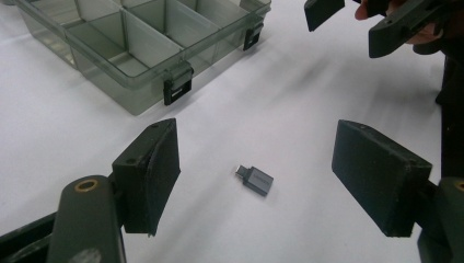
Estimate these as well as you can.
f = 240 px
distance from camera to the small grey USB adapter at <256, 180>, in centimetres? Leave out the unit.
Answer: 16.5
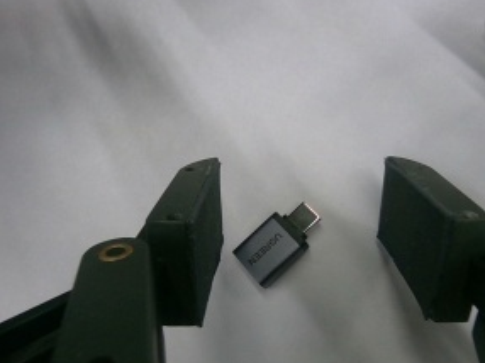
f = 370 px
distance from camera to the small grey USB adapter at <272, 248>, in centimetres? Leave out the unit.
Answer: 10.6
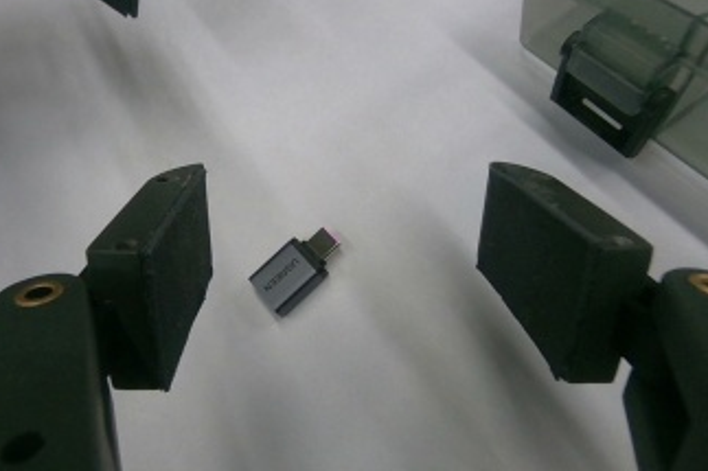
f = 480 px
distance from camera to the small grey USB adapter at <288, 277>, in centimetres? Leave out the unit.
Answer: 13.2
